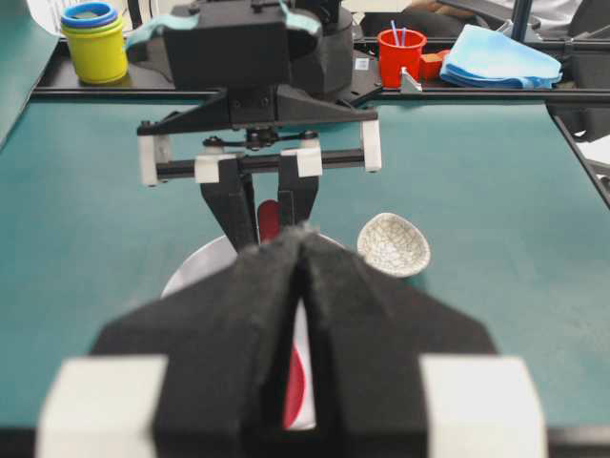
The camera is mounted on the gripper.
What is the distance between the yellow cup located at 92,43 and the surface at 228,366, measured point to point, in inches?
Somewhere around 32.8 inches.

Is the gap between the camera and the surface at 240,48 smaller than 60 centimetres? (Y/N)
Y.

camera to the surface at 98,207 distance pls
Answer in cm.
Roughly 62.7 centimetres.

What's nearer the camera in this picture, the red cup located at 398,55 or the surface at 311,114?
The surface at 311,114, it seems.

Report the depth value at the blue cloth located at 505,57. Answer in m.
Maybe 0.883 metres.

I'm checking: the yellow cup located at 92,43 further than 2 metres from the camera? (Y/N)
N.

